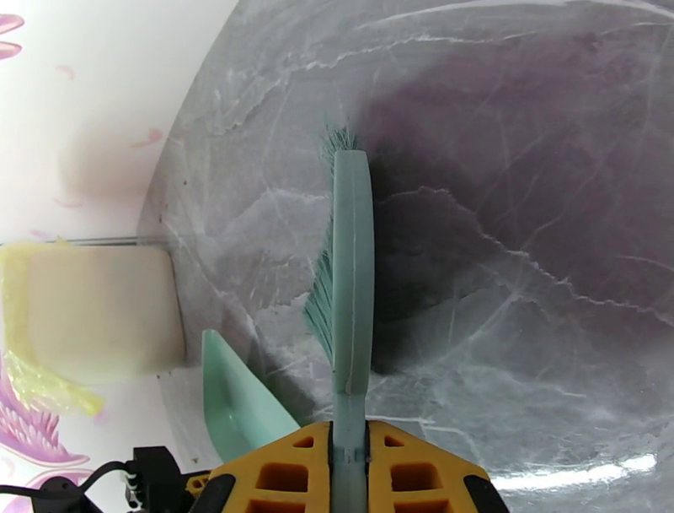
Prompt: Follow the gripper's pointing line: does it get within 30 mm of the brush at pixel (351, 271)?
Response: Nope.

Prompt: how much further does the gripper need to advance to be level with the brush at pixel (351, 271)
Use mm.
Response: 13 mm in the pointing direction.

